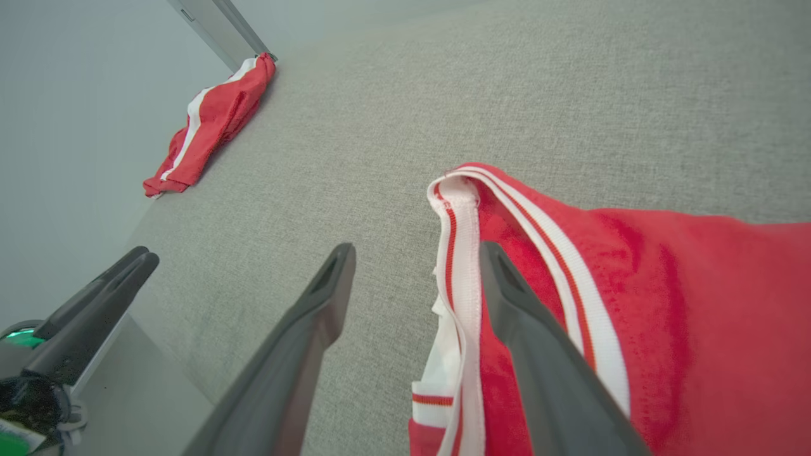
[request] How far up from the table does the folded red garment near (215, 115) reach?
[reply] approx. 3.9 cm
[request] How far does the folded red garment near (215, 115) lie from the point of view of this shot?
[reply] approx. 44.1 cm
